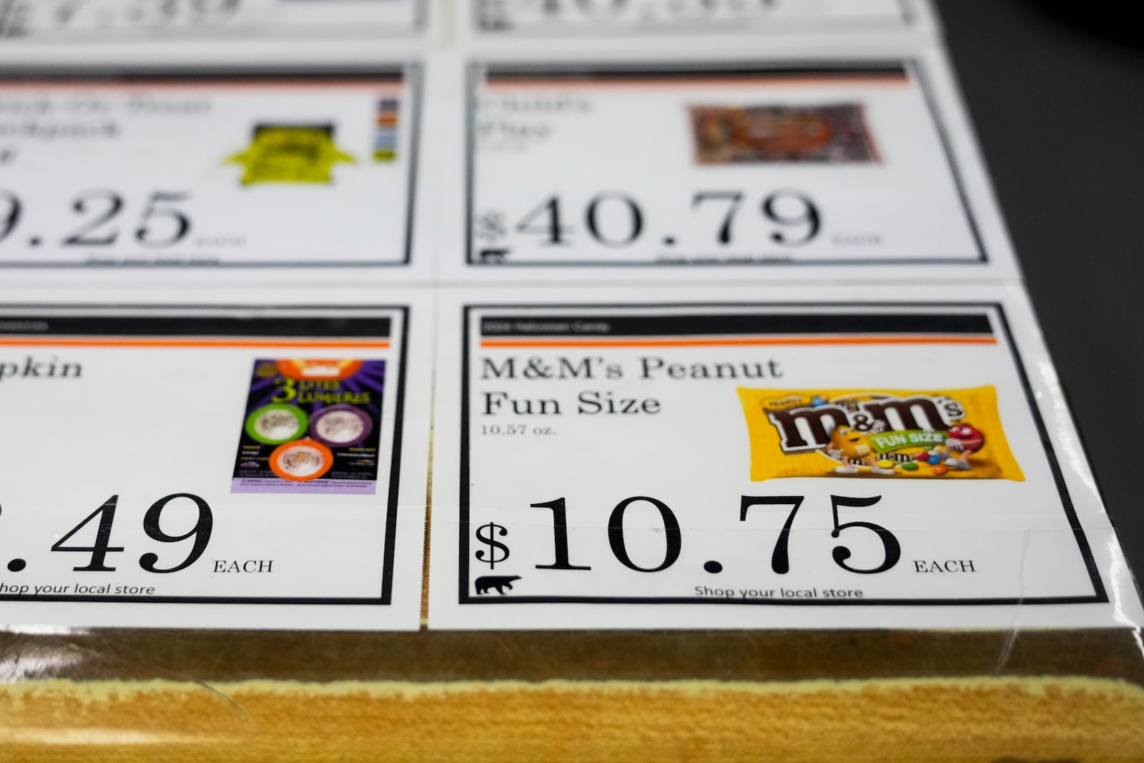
Depth to the price tag @ (726,168), please. Tell me briefly. Measured from the camera, the price tag @ (726,168) is 27.5 cm away.
Depth to the point at (430,479), please. Tell me briefly. Measured from the camera, the point at (430,479) is 23.4 cm away.
Depth to the point at (788,48), please. Tell me briefly. Measured from the camera, the point at (788,48) is 29.6 cm away.
Depth to the point at (470,48), please. Tell me briefly. Measured from the camera, the point at (470,48) is 29.5 cm away.
Depth to the point at (968,458), please. Tell me briefly. Measured from the camera, the point at (968,458) is 23.7 cm away.
Estimate the distance that separates the price tag @ (726,168) and the point at (968,458). Tell me briefly. From the price tag @ (726,168) to the point at (968,458) it is 7.2 cm.
